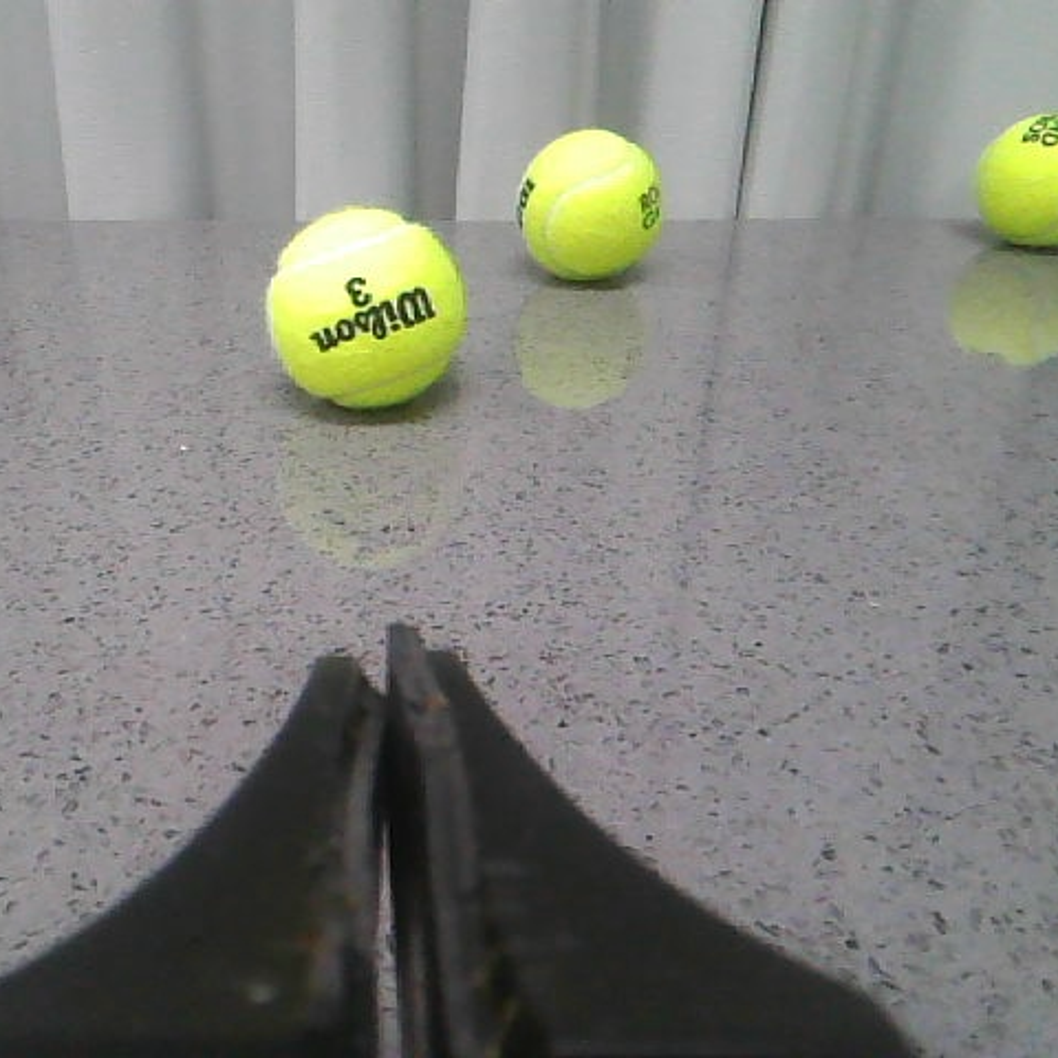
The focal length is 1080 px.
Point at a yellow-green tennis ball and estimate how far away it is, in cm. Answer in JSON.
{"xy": [366, 298], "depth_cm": 36.3}
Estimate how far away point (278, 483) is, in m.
0.347
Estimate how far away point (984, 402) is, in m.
0.391
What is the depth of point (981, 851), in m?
0.201
